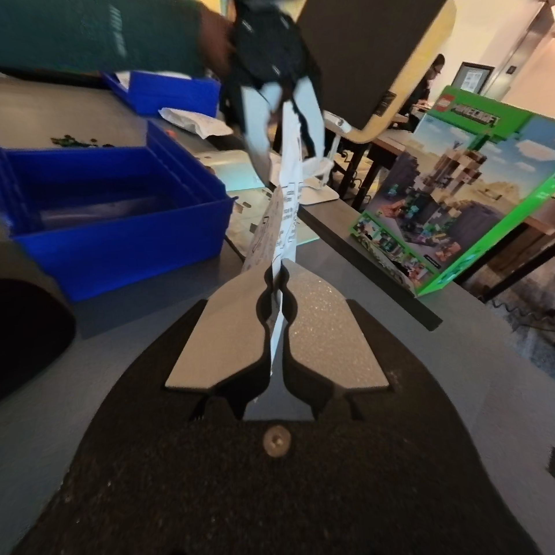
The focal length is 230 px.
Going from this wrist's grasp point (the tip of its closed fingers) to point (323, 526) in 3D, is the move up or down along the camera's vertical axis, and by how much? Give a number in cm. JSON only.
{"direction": "down", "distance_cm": 5.0}

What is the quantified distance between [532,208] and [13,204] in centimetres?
62.5

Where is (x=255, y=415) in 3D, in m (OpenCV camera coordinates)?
(-0.021, 0.135, 0.228)

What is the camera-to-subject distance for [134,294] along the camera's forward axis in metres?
0.28

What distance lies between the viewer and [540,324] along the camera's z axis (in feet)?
5.54

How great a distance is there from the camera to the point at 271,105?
26.6cm

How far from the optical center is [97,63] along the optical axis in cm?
24.0

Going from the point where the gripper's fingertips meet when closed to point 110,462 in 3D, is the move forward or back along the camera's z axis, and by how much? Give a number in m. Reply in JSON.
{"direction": "back", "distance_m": 0.095}

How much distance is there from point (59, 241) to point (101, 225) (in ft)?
0.11

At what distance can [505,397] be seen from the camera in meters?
0.35

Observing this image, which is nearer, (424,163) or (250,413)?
(250,413)

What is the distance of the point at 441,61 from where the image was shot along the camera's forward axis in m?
3.13

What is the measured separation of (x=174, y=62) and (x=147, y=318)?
0.29 meters

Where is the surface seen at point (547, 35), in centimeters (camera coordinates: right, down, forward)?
(458.6, -410.5, 395.3)

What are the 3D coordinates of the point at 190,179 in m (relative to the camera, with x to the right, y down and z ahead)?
(-0.139, -0.157, 0.371)

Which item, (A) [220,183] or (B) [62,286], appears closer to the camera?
(B) [62,286]

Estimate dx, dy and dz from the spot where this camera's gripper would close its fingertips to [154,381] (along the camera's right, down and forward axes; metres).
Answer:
(-0.035, 0.038, -0.079)

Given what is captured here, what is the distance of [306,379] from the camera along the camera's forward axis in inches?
2.70

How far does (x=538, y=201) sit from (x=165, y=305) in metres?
0.51

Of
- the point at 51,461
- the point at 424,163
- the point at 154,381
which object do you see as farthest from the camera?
the point at 424,163

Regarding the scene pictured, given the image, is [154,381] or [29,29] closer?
[154,381]

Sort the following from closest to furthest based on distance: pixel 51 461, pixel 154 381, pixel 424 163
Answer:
pixel 154 381 < pixel 51 461 < pixel 424 163

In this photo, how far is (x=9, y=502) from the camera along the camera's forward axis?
0.514 feet

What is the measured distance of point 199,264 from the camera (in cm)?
34.6

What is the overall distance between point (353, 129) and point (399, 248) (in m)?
0.26

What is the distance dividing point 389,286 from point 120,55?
1.554 ft

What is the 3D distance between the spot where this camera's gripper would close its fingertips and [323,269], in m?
0.27
